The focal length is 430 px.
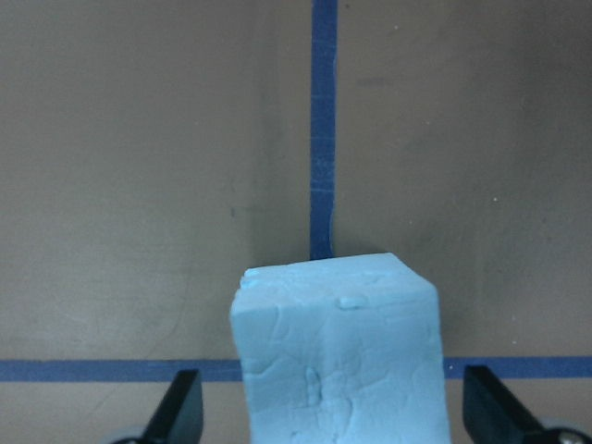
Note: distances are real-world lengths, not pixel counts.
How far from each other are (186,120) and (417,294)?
4.35 inches

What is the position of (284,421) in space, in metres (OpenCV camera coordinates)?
(-0.004, 0.057, 0.124)

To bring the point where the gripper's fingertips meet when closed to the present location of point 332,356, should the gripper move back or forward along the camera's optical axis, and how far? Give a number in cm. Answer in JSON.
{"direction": "back", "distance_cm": 3.8}

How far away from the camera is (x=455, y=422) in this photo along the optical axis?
0.621 feet

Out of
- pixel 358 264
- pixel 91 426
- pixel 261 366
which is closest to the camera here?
pixel 261 366

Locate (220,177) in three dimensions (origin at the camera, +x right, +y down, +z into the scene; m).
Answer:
(-0.031, -0.018, 0.174)

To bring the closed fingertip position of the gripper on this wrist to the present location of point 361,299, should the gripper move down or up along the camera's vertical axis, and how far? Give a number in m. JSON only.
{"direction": "up", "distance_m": 0.036}

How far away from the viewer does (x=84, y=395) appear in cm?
18.4

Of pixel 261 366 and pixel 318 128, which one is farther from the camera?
pixel 318 128

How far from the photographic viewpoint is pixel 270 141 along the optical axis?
0.565 feet

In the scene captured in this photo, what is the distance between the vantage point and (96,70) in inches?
6.61

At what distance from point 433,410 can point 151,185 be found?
130 millimetres

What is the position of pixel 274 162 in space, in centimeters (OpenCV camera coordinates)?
(-1.0, -2.4, 17.3)

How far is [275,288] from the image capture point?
13.8cm

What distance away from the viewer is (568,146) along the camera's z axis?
0.175 meters

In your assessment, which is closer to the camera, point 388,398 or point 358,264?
point 388,398

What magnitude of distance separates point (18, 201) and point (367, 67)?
150mm

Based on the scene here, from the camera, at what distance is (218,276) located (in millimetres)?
179

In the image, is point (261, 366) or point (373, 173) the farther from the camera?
point (373, 173)

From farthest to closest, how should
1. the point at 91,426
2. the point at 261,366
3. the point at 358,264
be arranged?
the point at 91,426 → the point at 358,264 → the point at 261,366

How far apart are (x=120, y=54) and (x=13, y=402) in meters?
0.154

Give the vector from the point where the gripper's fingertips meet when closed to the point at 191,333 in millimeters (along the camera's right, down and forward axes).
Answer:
(-56, -11, 21)

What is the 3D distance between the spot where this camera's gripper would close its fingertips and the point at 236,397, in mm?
49

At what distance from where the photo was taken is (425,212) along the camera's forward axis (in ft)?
0.581

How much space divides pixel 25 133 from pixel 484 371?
190 mm

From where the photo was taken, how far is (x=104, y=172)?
17.3 cm

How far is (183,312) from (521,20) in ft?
0.589
